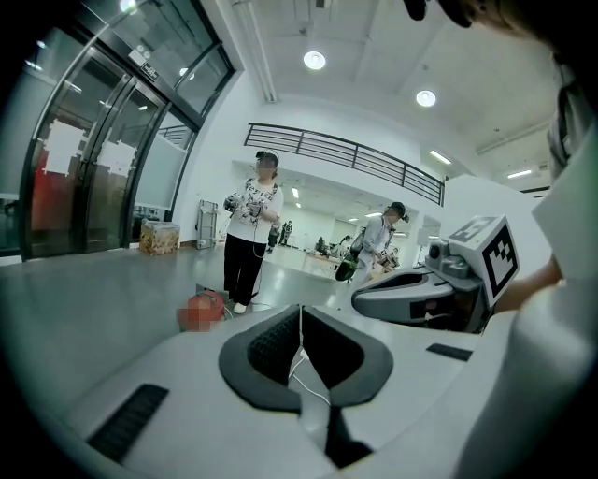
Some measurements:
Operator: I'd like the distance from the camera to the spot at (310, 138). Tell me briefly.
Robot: Depth: 3.43 metres.
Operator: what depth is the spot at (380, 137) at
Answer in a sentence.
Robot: It's about 3.38 metres away.
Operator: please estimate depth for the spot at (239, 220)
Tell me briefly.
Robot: About 1.30 metres from the camera.
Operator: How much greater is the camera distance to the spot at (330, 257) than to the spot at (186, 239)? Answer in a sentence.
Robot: I'd say 0.94 metres.
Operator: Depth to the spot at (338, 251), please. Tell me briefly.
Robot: Roughly 3.75 metres.
